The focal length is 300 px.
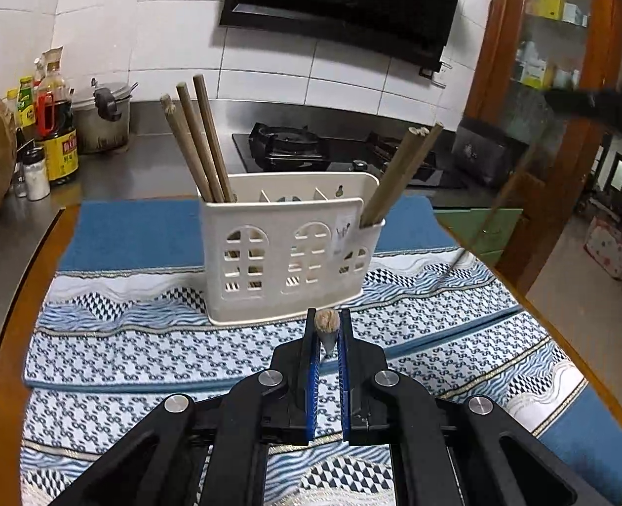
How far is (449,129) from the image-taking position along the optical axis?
1336 mm

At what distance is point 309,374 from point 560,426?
37.8cm

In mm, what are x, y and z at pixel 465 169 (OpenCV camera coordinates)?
(615, -331, 1077)

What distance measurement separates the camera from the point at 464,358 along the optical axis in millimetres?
315

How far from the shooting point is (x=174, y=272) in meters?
0.361

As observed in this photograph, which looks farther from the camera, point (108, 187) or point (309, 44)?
point (309, 44)

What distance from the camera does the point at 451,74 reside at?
3.767 feet

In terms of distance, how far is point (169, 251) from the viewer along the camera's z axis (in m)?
0.388

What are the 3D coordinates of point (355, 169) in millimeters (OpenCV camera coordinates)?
(124, -236, 833)

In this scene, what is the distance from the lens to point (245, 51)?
85.6 cm

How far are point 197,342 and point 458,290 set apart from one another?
0.359 m

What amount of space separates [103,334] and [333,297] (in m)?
0.269

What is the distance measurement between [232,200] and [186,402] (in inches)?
7.50

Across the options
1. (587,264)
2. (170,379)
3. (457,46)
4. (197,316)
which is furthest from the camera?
(587,264)

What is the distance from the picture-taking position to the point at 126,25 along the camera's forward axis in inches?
25.20

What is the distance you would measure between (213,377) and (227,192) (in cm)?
16.6

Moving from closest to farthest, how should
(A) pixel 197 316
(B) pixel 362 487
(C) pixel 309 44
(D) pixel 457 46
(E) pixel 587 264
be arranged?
1. (B) pixel 362 487
2. (A) pixel 197 316
3. (C) pixel 309 44
4. (D) pixel 457 46
5. (E) pixel 587 264

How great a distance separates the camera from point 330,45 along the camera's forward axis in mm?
932

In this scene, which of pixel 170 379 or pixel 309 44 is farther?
pixel 309 44

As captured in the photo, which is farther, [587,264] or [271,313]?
[587,264]

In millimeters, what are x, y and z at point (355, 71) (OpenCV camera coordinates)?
(163, -702, 1026)

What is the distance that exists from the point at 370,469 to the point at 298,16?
1.135 m

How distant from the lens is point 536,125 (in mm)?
1008
